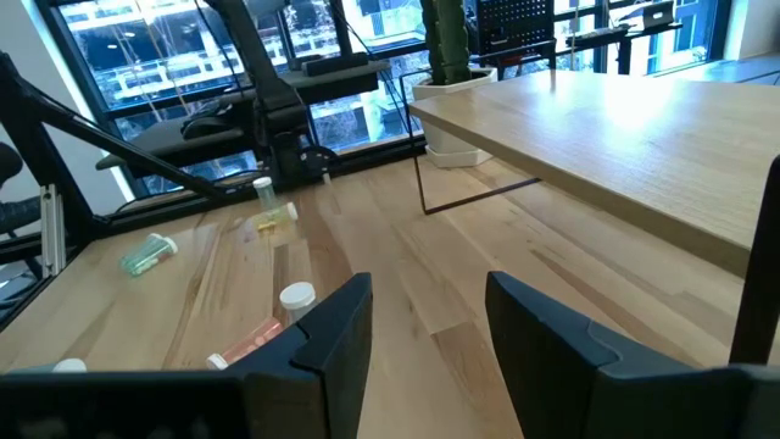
<question>How far above or below the gripper's pointing line does the bottle near [299, 296] sit in the in-hand camera?</question>
<answer>Down by 0.104 m.</answer>
<question>What is the forward (approach-axis) distance from the jaw tips to the bottle near [299, 296]?</question>
<answer>0.164 m.</answer>
<question>Relative to my fingertips, how far to the side is the bottle near [299, 296]?</question>
<answer>Left by 0.086 m.</answer>
